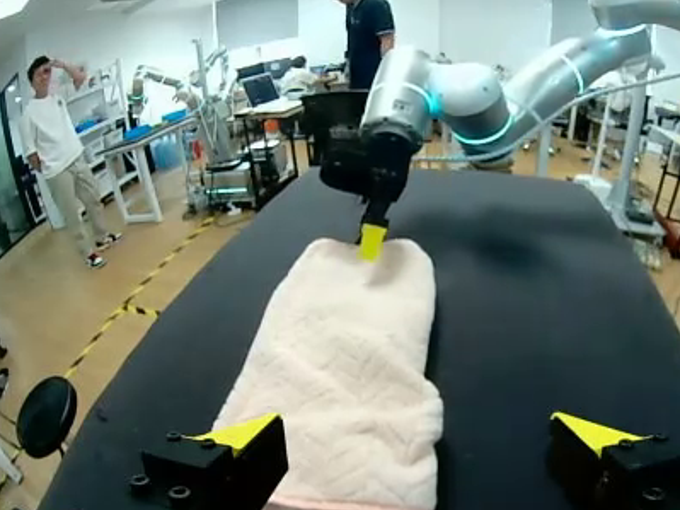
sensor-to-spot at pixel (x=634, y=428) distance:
21.3 cm
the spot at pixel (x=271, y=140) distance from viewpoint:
274.0 cm
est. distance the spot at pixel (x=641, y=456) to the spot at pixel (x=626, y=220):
241.4 cm
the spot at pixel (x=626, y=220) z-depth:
173.9 cm
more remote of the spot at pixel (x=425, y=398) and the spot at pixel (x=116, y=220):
The spot at pixel (x=116, y=220)
